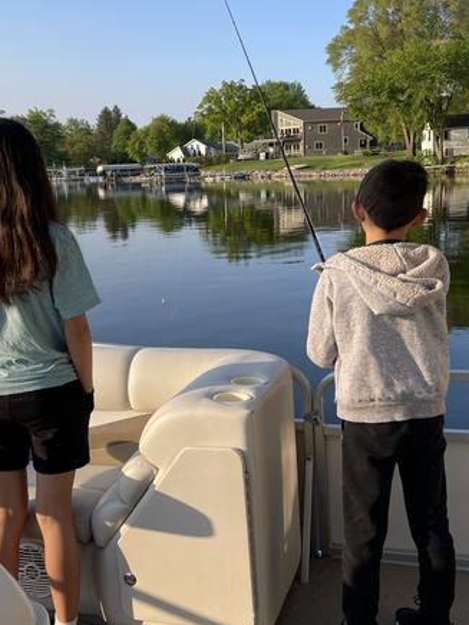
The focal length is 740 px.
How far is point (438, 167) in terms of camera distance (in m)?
58.3

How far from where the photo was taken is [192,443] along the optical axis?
7.66 feet

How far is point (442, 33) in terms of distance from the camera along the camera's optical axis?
74.1 m

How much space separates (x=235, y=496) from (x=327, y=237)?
22.9 m

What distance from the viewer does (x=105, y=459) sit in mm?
3214

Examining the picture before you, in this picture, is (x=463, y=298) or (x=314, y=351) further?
(x=463, y=298)

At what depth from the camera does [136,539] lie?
2435mm

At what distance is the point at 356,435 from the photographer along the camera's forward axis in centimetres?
218

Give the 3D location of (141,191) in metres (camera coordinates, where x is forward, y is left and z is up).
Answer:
(72.42, 9.17, 11.90)

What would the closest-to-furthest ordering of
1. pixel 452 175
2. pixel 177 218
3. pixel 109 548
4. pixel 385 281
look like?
pixel 385 281, pixel 109 548, pixel 177 218, pixel 452 175

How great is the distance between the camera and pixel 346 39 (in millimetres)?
76318

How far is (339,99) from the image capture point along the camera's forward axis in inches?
2770

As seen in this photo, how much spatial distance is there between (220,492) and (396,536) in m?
1.02

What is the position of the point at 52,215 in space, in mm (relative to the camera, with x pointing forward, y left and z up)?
(2084, 515, 274)

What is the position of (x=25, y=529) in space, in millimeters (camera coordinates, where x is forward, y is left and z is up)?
(2576, 731, -758)

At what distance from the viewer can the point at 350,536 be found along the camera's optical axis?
226cm

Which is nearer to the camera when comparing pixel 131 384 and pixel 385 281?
pixel 385 281

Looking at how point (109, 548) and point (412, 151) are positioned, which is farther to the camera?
point (412, 151)

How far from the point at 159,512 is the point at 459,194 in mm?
39442

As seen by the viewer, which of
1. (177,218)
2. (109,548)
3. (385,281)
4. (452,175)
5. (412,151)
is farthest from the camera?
(412,151)

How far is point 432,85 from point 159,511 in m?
63.1

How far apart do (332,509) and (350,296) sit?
1.26 metres

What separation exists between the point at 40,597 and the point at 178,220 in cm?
3554
